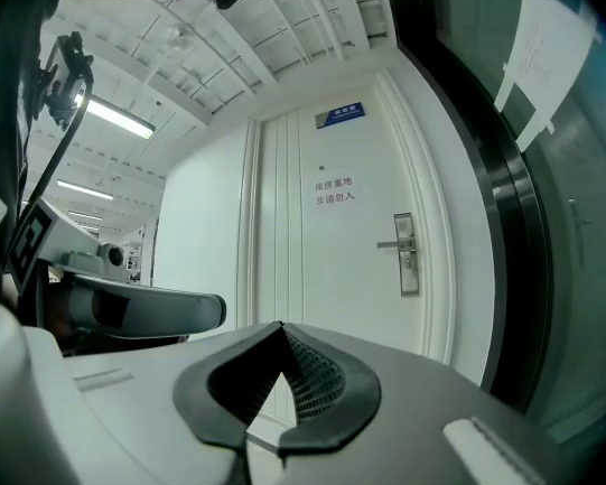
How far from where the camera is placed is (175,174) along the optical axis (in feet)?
5.426

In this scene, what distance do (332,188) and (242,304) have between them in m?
0.776

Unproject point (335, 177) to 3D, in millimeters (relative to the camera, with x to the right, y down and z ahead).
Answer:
(165, -322, 811)

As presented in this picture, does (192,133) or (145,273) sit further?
(145,273)

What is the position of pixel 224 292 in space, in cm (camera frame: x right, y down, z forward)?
(-47.6, 31.4, 94.6)

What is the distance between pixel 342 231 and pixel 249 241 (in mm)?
517

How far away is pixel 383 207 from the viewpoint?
0.694 m

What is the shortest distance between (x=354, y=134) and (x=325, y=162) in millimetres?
222

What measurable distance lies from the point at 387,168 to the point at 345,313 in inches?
26.21

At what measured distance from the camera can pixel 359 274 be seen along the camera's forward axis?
696mm

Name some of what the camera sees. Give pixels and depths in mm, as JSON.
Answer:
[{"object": "lock plate", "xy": [404, 252], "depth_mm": 626}]

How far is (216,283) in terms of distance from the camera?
991 millimetres

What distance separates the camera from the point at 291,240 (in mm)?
857

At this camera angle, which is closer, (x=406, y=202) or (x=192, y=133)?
(x=406, y=202)

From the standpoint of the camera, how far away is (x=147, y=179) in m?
2.285

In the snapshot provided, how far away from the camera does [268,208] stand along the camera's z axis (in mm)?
954

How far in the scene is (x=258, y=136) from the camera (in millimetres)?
1083

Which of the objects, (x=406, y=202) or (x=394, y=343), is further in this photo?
(x=406, y=202)
